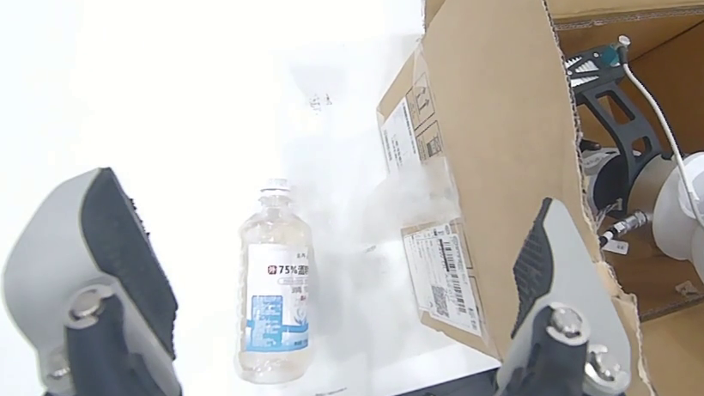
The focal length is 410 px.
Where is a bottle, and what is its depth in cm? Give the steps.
Pixel: (276, 240)
Opposite edges: (274, 382), (275, 179)
Apparent size = √((275 − 274)² + (382 − 179)²) = 203 px
Real size ≈ 18.3 cm
Depth = focal length × real size ÷ apparent size = 410 × 18.3 ÷ 203 = 37.0 cm
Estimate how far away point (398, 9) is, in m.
0.483
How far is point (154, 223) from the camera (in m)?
0.404
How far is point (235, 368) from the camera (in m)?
0.393
